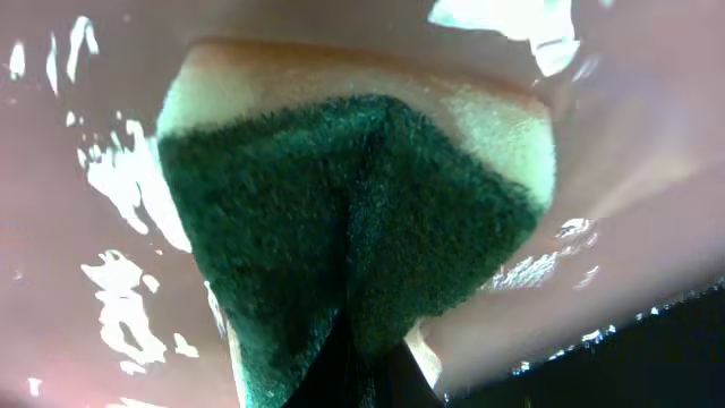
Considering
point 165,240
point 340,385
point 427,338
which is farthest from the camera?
point 427,338

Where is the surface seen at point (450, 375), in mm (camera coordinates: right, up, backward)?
(27, -54, -115)

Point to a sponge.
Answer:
(352, 215)

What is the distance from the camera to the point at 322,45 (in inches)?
2.47

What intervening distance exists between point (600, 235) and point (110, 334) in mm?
130

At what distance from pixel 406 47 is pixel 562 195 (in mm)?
46

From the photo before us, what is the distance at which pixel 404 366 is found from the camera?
67 mm

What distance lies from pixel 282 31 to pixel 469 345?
0.094m

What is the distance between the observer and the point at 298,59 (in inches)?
2.51

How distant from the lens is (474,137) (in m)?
0.069

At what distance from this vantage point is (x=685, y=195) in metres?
0.079

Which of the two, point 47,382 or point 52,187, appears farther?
point 47,382

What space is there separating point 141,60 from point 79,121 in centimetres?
1.8

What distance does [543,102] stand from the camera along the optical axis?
0.067m

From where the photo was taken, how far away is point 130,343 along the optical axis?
10.4 centimetres

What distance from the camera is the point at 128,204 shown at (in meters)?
0.078

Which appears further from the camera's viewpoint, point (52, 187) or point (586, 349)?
point (586, 349)

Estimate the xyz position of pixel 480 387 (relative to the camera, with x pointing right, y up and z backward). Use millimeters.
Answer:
(38, -59, -118)
